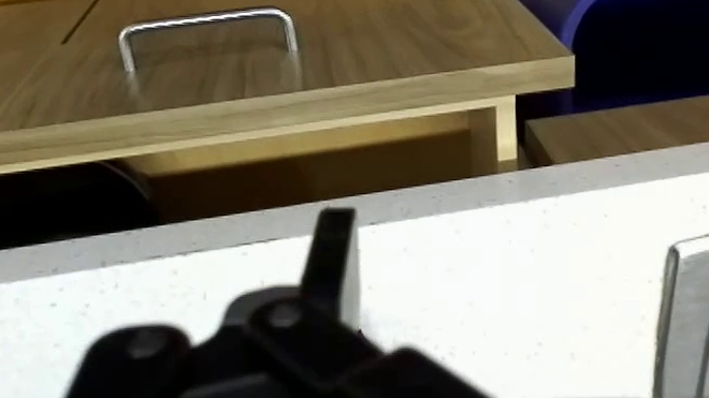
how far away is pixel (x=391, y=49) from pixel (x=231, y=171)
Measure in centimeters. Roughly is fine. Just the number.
16
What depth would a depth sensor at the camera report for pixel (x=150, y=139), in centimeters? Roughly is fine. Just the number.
45
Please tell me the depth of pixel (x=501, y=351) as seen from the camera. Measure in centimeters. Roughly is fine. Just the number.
49
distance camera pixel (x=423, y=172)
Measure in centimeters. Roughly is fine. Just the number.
59
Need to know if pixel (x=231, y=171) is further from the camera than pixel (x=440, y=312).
Yes.
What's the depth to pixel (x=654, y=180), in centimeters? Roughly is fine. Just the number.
44
